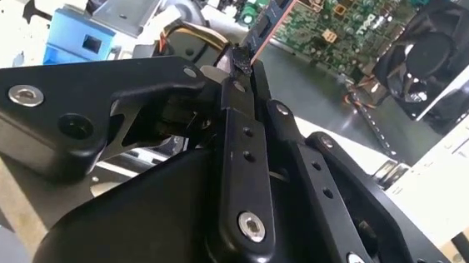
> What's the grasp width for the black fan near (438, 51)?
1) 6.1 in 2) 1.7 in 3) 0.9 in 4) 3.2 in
2
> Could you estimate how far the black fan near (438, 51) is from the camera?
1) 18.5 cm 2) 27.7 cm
2
